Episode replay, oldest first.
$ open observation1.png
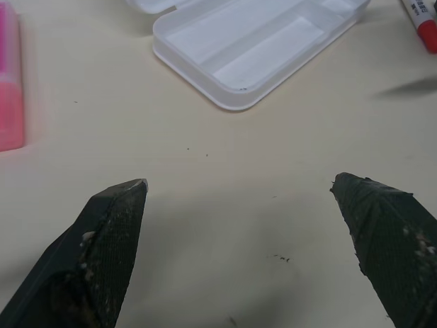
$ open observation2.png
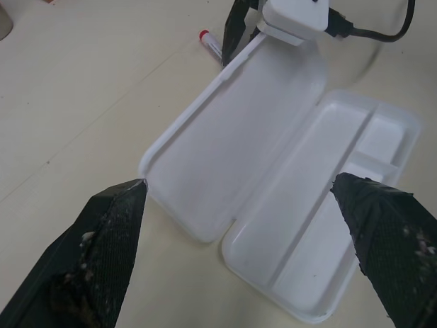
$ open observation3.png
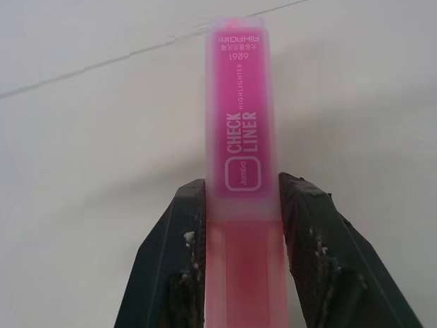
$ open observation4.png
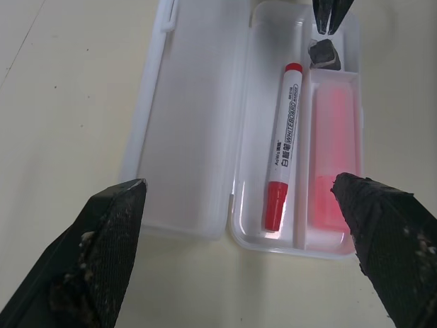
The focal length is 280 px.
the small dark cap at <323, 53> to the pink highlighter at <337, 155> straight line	84 millimetres
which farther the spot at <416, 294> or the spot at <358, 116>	The spot at <358, 116>
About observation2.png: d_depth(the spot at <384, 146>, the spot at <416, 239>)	206 millimetres
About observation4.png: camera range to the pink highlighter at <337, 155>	196 millimetres
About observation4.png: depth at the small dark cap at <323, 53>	218 millimetres
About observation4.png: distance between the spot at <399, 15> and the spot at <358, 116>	133 millimetres
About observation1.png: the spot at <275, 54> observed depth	207 millimetres
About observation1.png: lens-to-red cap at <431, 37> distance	237 millimetres
